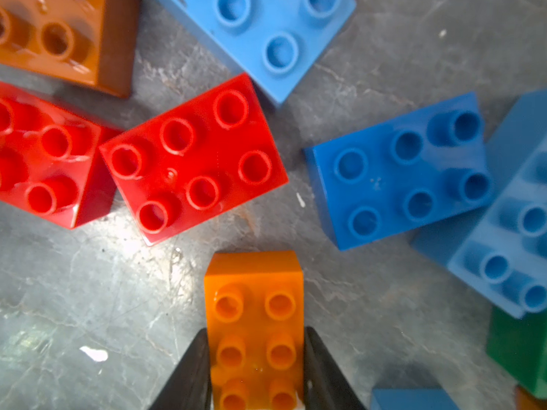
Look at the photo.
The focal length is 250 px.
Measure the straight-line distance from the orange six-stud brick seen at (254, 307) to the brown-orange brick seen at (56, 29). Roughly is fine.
About 4 in.
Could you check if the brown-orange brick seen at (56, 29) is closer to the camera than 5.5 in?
Yes
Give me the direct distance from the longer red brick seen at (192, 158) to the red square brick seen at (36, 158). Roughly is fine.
Just about 2 in.
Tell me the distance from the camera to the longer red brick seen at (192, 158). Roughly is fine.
It's about 3 in away.
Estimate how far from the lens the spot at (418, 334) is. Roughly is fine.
4 in, roughly.
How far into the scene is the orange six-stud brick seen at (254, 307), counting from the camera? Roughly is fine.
Depth: 3 in.
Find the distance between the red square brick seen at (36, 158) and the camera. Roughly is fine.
3 in from the camera.
